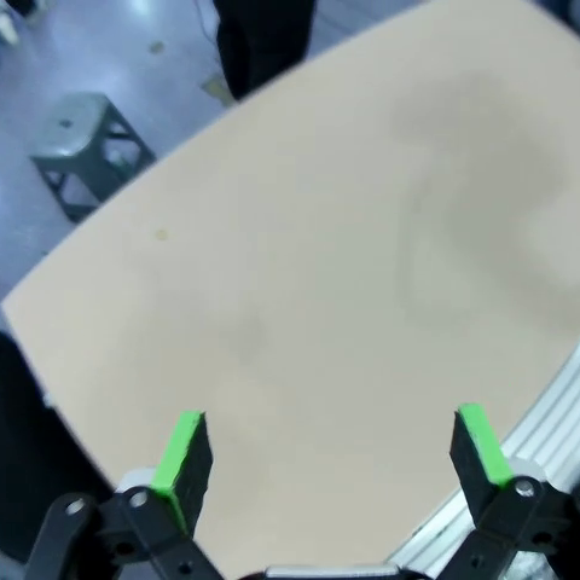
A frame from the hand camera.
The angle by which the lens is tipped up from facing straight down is 18°.
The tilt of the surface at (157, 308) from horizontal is 0°.
